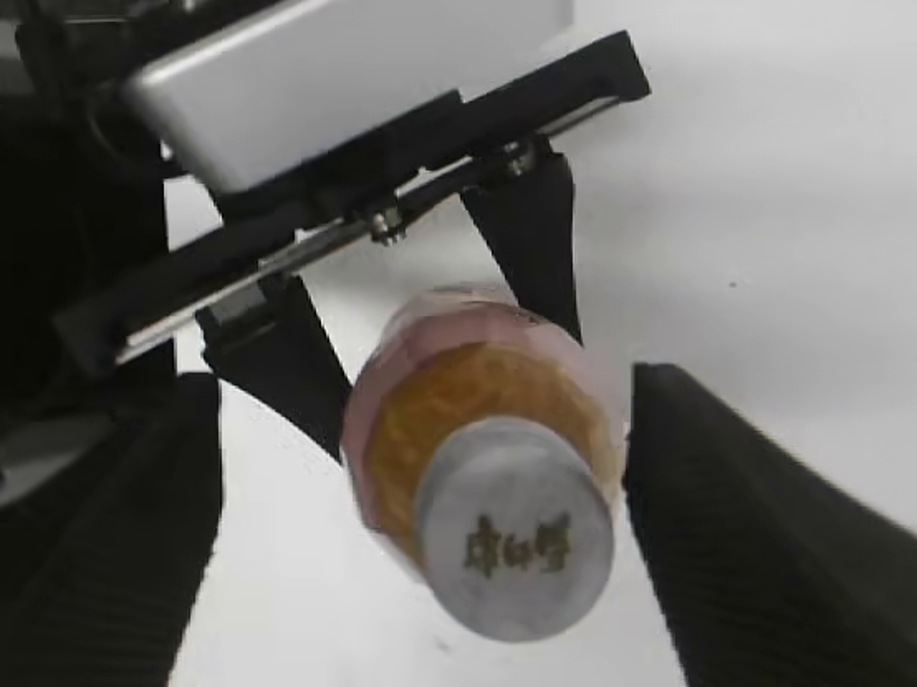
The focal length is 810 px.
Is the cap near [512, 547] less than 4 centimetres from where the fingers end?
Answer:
yes
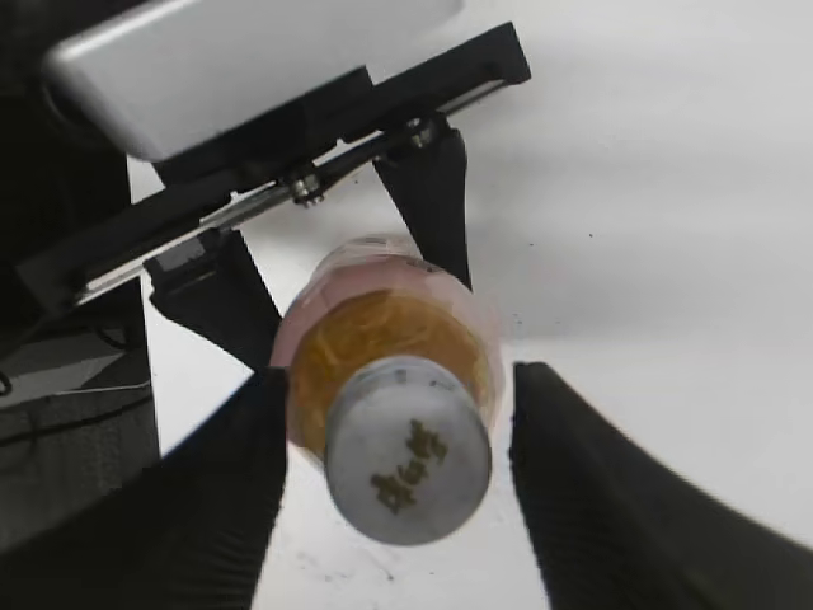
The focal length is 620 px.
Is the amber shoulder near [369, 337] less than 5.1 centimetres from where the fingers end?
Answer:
yes
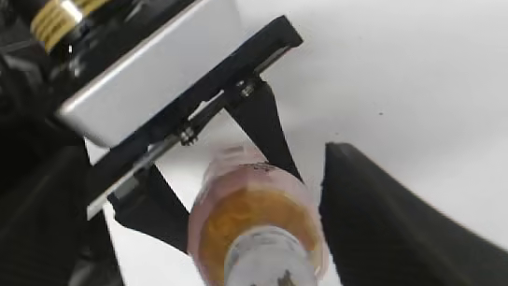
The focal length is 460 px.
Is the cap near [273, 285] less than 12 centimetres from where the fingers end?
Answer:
yes
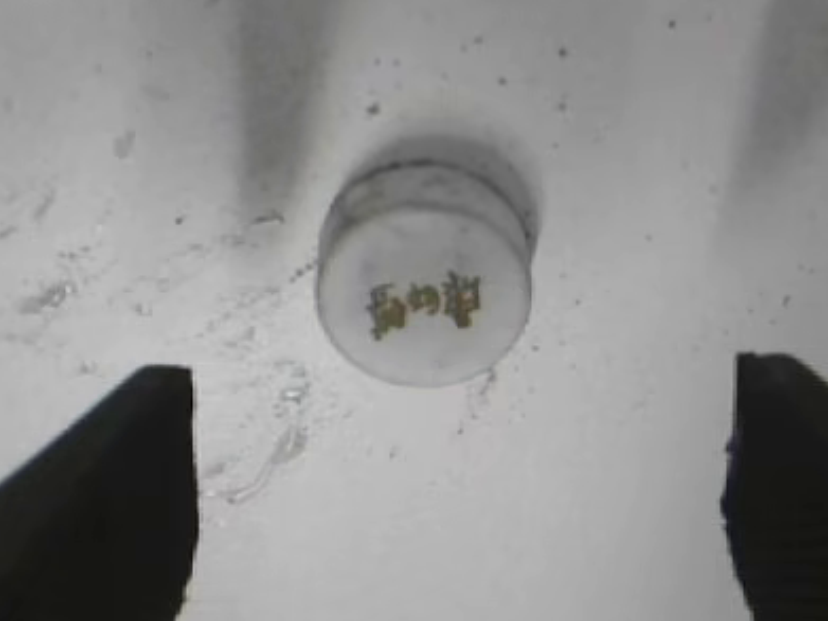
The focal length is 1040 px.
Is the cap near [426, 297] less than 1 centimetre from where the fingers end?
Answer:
no
